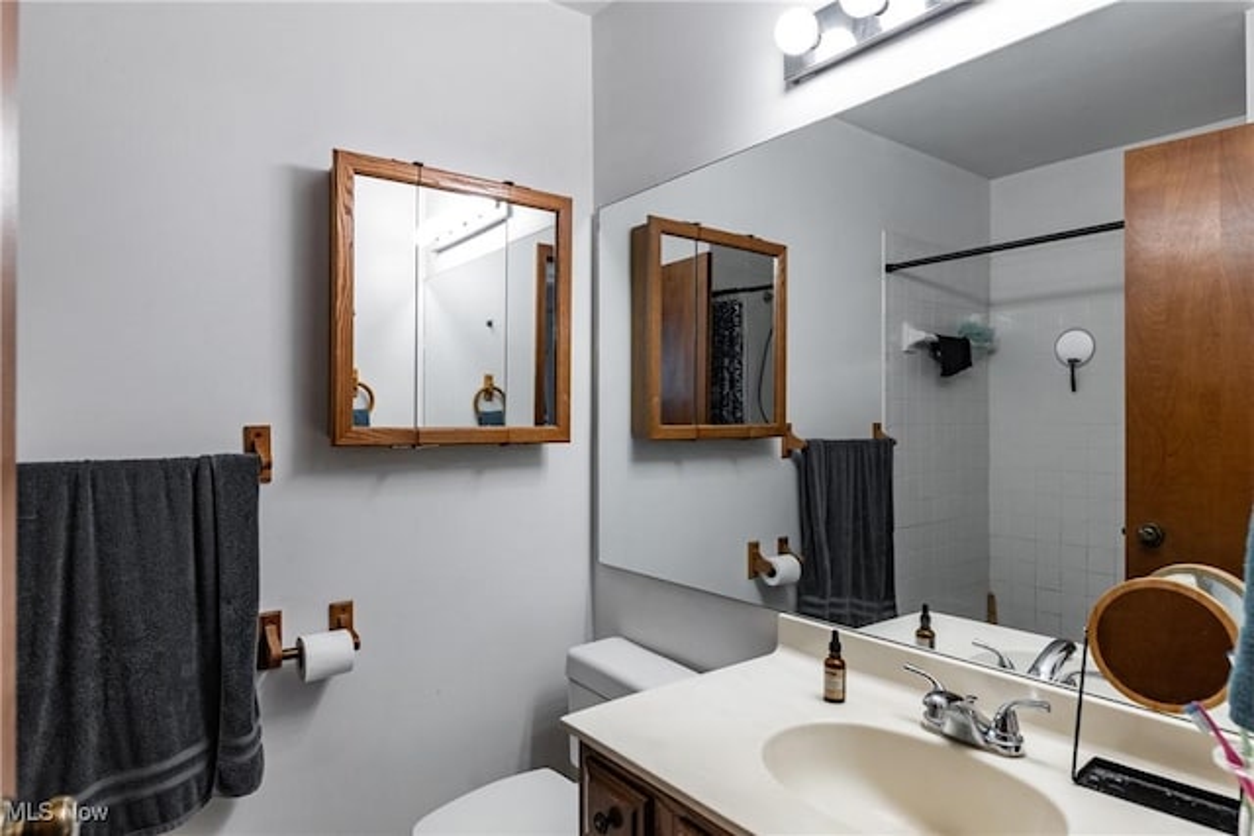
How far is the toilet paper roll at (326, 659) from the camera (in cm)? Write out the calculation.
Opposite edges: (298, 661), (356, 650)
Real size ~ 12.7 cm
Size in the image = sqrt((356 - 298)**2 + (661 - 650)**2) = 59 px
Focal length ~ 710 px
Distance from the camera = focal length * real size / size in the image = 710 * 12.7 / 59 = 152.8 cm
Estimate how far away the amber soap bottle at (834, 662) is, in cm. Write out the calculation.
Opposite edges: (834, 629), (834, 704)
Real size ~ 12.9 cm
Size in the image = 704 - 629 = 75 px
Distance from the camera = focal length * real size / size in the image = 710 * 12.9 / 75 = 122.1 cm
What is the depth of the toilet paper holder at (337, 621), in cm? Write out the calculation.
Opposite edges: (257, 653), (360, 634)
Real size ~ 22.3 cm
Size in the image = sqrt((360 - 257)**2 + (653 - 634)**2) = 105 px
Distance from the camera = focal length * real size / size in the image = 710 * 22.3 / 105 = 150.8 cm
